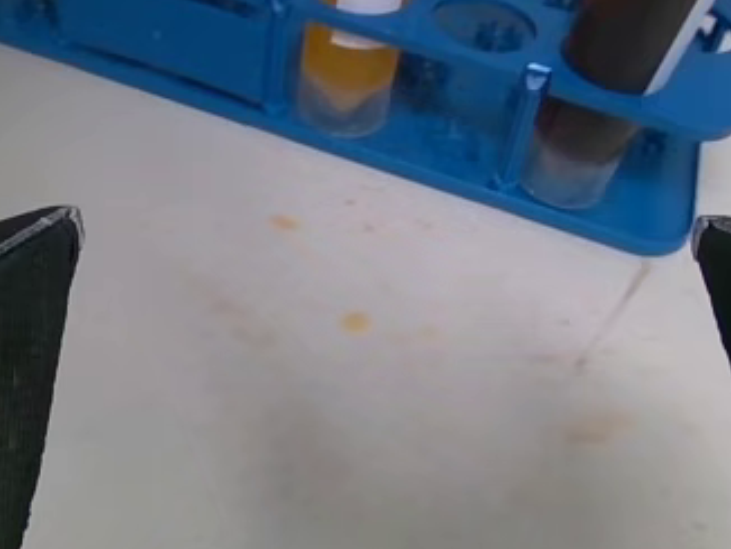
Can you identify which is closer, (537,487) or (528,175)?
(537,487)

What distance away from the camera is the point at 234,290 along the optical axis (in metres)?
0.227

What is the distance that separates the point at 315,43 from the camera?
248 millimetres

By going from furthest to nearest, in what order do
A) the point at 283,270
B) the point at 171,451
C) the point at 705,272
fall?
the point at 283,270
the point at 171,451
the point at 705,272

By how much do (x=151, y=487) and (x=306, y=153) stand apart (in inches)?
4.59

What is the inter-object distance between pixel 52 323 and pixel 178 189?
0.528 feet

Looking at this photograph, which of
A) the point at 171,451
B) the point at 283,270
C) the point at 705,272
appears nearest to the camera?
the point at 705,272

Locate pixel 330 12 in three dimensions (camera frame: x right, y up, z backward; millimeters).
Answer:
(-10, 71, -235)

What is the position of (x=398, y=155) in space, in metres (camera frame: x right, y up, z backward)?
(0.009, 0.035, -0.259)

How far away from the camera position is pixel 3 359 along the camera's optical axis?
78 mm

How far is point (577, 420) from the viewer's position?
0.711ft

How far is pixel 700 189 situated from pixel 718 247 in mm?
198

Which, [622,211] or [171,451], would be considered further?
[622,211]

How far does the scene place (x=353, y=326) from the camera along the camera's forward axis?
0.226 meters

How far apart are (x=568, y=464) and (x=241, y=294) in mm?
88

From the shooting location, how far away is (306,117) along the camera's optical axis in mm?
261

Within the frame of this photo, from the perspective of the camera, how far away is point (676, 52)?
220 mm

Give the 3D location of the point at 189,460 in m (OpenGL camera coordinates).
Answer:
(-0.038, -0.040, -0.193)

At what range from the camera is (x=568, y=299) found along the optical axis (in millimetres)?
244

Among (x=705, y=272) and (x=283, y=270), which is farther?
(x=283, y=270)

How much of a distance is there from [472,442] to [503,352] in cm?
3.0

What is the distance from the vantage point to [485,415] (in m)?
0.213

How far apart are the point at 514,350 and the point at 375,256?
4.5 centimetres
